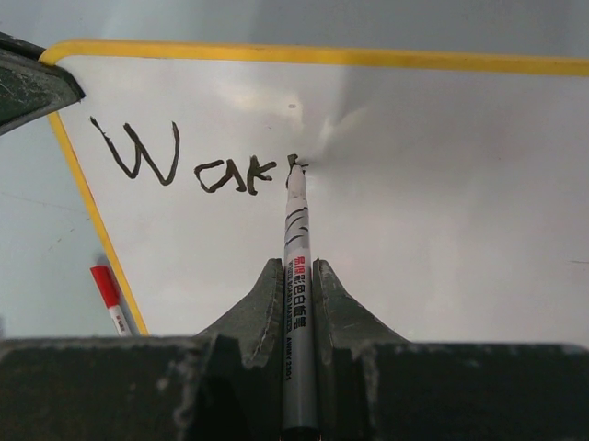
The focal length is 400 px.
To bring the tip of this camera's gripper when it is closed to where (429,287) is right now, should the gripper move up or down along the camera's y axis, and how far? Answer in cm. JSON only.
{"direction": "down", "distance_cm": 2.4}

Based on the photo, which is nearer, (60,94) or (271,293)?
(271,293)

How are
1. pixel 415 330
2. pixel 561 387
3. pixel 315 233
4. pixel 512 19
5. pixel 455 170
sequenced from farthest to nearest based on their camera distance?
pixel 512 19
pixel 415 330
pixel 315 233
pixel 455 170
pixel 561 387

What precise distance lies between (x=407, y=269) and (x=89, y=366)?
0.22 m

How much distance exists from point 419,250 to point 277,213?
0.09m

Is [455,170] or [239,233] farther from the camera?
[239,233]

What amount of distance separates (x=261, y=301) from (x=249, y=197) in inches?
4.93

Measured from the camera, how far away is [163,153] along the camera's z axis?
205mm

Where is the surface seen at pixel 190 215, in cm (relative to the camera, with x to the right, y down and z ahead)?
(-6.0, -0.3, 23.1)

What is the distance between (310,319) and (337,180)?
12.6 centimetres

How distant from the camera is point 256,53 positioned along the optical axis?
0.550 ft

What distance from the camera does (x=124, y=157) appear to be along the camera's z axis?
0.683 ft

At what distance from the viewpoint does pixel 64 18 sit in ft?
1.36

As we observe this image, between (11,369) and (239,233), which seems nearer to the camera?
(11,369)

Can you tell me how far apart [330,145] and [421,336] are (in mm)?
164

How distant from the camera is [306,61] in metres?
0.17

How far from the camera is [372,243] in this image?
9.04 inches

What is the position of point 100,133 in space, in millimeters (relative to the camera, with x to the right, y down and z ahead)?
(-97, -44, 200)

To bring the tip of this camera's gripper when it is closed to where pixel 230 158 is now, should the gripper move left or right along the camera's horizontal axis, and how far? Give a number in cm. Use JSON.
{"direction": "left", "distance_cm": 3.5}

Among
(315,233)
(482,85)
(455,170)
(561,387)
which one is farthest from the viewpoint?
(315,233)

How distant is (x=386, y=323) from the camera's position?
0.896 feet

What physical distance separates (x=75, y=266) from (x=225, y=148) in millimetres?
266

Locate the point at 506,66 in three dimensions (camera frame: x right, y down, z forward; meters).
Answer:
(0.088, -0.064, 0.161)

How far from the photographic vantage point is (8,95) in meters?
0.18

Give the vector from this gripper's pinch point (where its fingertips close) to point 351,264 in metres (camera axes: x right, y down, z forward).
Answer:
(0.032, 0.009, 0.093)

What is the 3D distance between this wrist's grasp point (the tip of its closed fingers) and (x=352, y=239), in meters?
0.09

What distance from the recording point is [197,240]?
0.24 meters
